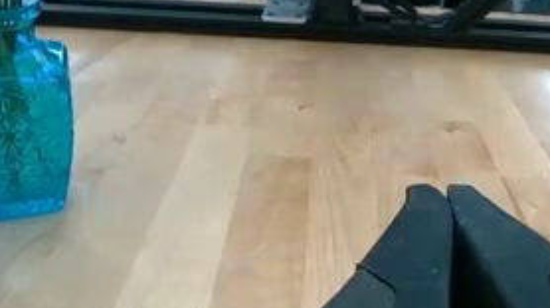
Input: For this image, determine the depth of the spot at pixel (545, 34). Use centimetres. Leave out the unit.
Output: 74.0
Input: Compared to the spot at pixel (543, 162), how much farther from the lens is the spot at pixel (341, 109)? Use centimetres. Leave out the unit.
Output: 8.3
Input: What is the range offset of the spot at pixel (414, 58) behind the spot at pixel (372, 273)? Use centimetres. Leave out the unit.
Output: 61.2
Input: What depth would a depth sensor at the camera report for the spot at pixel (408, 46)? Use centimetres. Leave out the unit.
Output: 73.0
Input: What's the z-distance of the spot at pixel (467, 172) from the camera? Use centimetres. Leave out the unit.
Output: 46.7
Input: Next, the distance between the spot at pixel (341, 109) and the spot at pixel (372, 273). Use centimetres. Leave out the unit.
Output: 49.4
